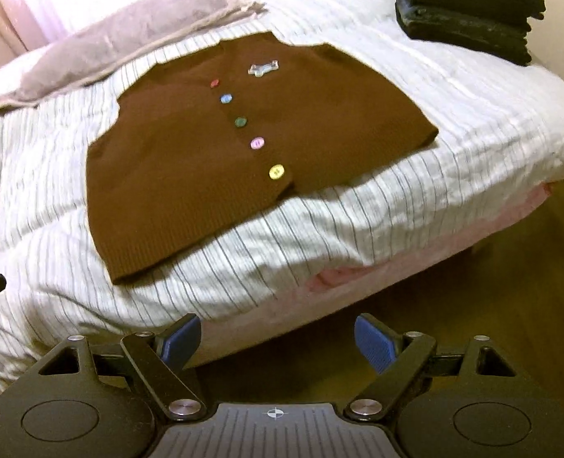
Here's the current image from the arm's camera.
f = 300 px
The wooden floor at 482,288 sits 80.3 centimetres from the camera.
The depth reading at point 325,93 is 42.0 centimetres.
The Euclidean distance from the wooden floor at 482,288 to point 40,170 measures 120.7 centimetres.
